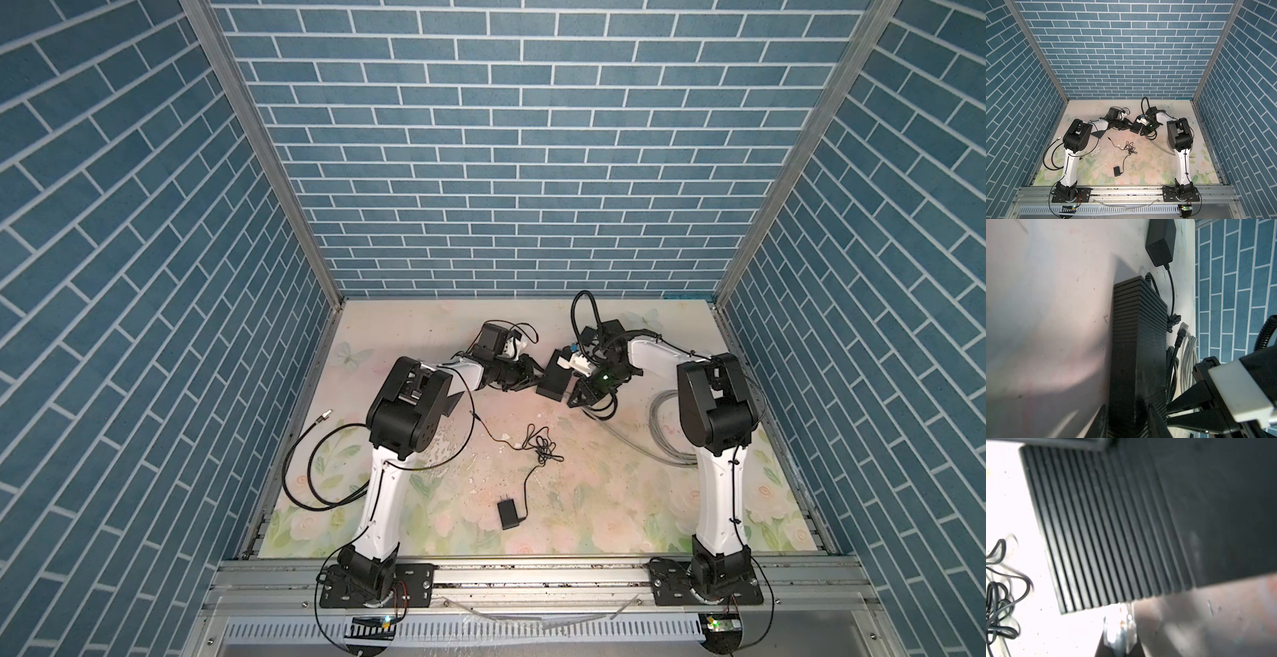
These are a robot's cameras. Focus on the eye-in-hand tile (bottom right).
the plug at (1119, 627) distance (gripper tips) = 1.4 centimeters
